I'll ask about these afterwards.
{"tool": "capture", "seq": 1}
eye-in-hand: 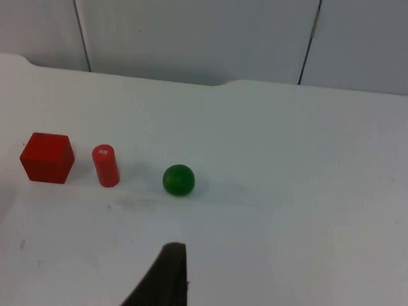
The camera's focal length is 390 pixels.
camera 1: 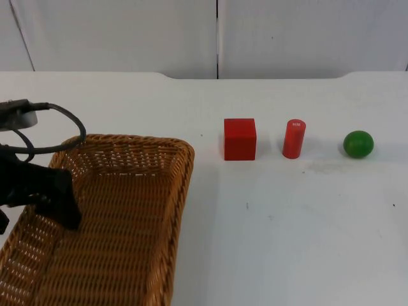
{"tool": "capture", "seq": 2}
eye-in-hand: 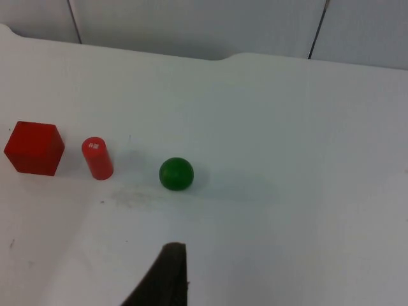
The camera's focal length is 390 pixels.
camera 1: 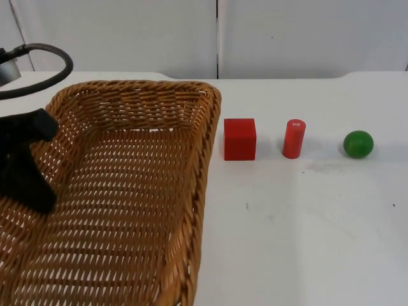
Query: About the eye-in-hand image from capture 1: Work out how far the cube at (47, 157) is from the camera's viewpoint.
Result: around 52.1 cm
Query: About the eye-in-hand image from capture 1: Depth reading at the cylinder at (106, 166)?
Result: around 51.9 cm
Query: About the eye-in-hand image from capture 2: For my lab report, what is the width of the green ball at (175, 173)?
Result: around 4.4 cm
